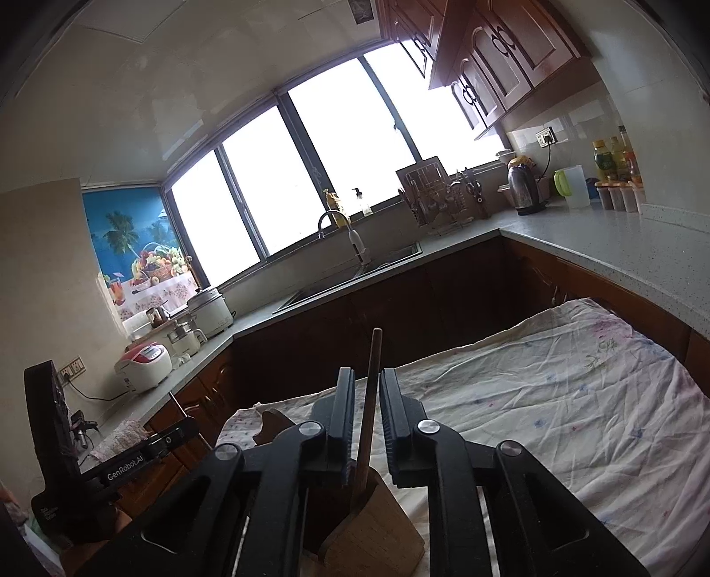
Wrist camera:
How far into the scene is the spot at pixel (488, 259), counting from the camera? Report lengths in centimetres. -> 104.3
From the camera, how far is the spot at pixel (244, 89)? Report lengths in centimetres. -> 136.0
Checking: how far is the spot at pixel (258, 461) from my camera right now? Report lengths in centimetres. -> 6.5
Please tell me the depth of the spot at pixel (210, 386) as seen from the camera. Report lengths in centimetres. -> 112.8
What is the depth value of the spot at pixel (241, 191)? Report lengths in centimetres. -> 189.8
